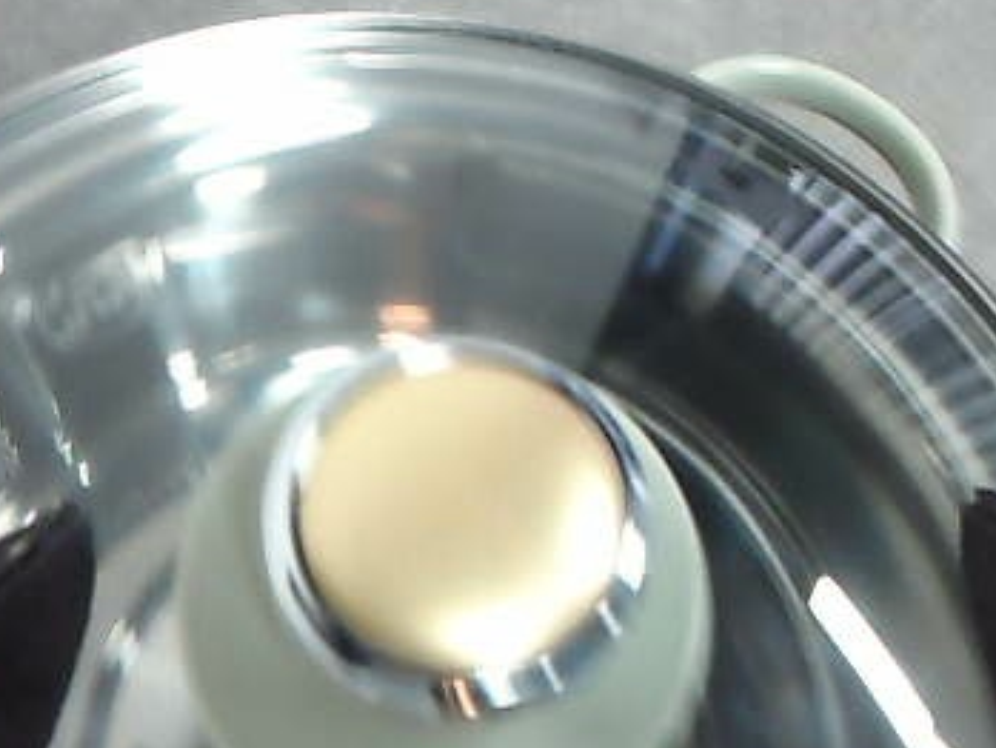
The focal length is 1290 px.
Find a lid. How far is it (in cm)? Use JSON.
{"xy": [452, 306], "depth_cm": 28.3}
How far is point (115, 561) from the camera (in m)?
0.278
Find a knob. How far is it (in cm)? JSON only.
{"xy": [452, 626], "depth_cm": 14.8}
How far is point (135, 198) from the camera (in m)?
0.245
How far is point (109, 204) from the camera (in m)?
0.243
